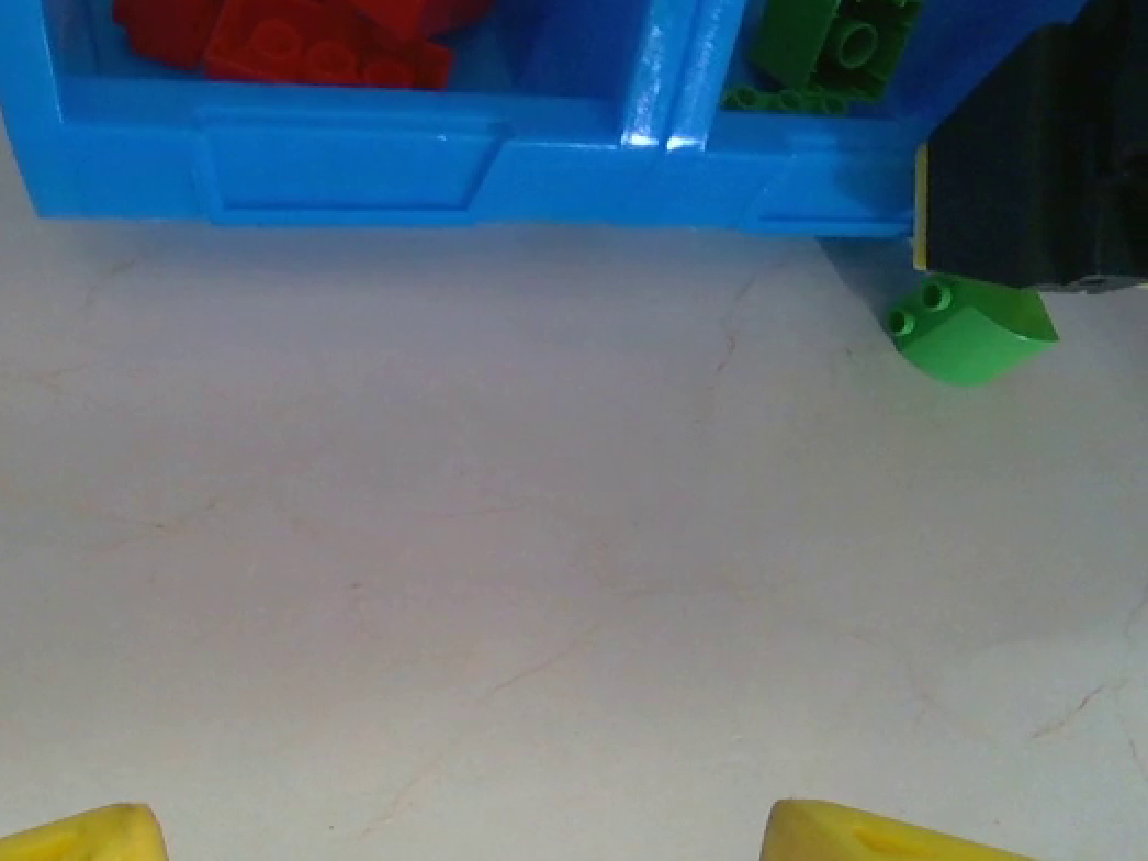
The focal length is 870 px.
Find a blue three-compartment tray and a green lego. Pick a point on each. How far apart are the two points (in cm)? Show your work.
Blue three-compartment tray: pixel (576, 115), depth ≈ 20.1 cm
Green lego: pixel (830, 45), depth ≈ 27.9 cm
Difference in the image plane ≈ 11.3 cm
Depth difference = 27.9 − 20.1 = 7.8 cm
Total distance = √(difference in the image plane² + depth difference²) = √(11.3² + 7.8²) = 13.7 cm
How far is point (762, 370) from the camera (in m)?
0.276
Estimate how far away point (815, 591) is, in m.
0.256
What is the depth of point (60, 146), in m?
0.173
